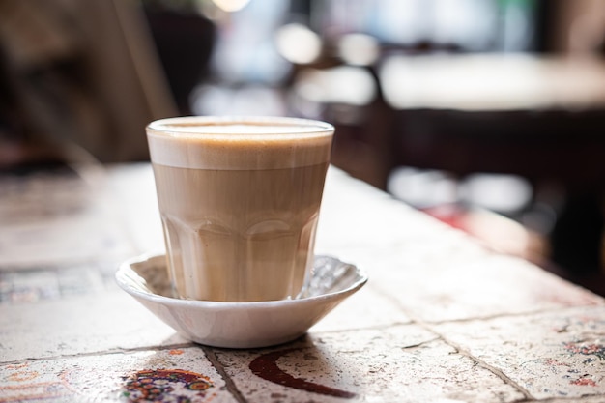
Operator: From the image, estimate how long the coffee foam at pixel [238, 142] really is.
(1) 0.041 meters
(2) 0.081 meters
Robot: (2) 0.081 meters
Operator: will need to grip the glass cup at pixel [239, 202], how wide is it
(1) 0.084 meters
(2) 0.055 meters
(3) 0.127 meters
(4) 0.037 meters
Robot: (1) 0.084 meters
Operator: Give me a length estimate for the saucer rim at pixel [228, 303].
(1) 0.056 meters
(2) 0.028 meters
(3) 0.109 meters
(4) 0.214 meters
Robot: (3) 0.109 meters
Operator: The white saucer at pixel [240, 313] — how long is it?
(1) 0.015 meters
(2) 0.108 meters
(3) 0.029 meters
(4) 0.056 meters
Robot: (2) 0.108 meters
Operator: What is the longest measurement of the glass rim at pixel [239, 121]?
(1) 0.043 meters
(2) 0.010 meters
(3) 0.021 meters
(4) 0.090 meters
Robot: (4) 0.090 meters
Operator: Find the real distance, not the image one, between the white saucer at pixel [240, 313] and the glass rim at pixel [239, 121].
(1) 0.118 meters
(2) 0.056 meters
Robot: (1) 0.118 meters
